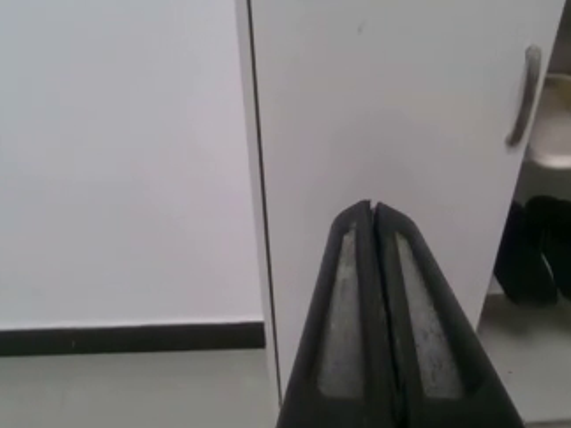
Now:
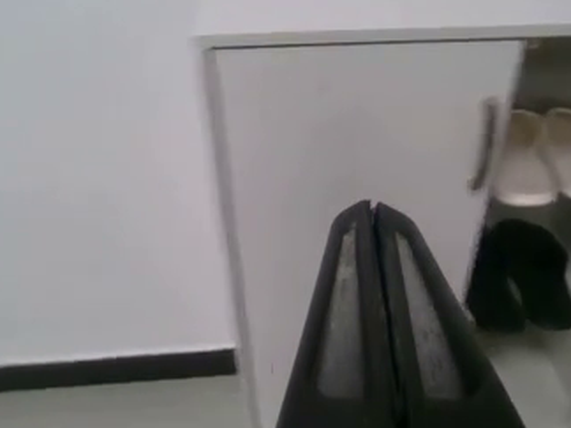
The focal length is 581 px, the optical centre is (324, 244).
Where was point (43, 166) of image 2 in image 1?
[76, 125]
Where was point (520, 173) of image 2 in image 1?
[558, 135]
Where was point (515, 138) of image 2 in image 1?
[553, 101]
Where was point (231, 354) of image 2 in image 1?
[261, 327]
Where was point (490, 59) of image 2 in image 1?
[535, 3]
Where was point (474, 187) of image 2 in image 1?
[512, 143]
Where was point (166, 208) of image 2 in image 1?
[196, 172]
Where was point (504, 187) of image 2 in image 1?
[542, 148]
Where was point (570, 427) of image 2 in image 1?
out of view
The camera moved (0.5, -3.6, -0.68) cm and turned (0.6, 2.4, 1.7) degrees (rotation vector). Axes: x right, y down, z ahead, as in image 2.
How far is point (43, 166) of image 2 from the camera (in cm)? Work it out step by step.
Match in image 1: (76, 125)
Lens distortion: small
Corrected for the turn = (76, 125) rotated by (-0.6, -2.4, -1.7) degrees = (44, 137)
Disparity in y = 137 - 166 = -29 px
Pixels from centre = 137 - 244 = -107 px
Depth = (focal length · move down - pixels from centre · move ahead) / disparity = (581 · (-3.6) - (-107) · (-0.68)) / (-29) = (-2091.6 - 72.76) / (-29) = -2164.36 / (-29) = 74.6 cm
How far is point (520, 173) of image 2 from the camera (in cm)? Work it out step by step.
Match in image 1: (558, 135)
Lens distortion: small
Corrected for the turn = (558, 135) rotated by (-0.6, -2.4, -1.7) degrees = (527, 137)
Disparity in y = 137 - 173 = -36 px
Pixels from centre = 137 - 244 = -107 px
Depth = (focal length · move down - pixels from centre · move ahead) / disparity = (581 · (-3.6) - (-107) · (-0.68)) / (-36) = (-2091.6 - 72.76) / (-36) = -2164.36 / (-36) = 60.1 cm
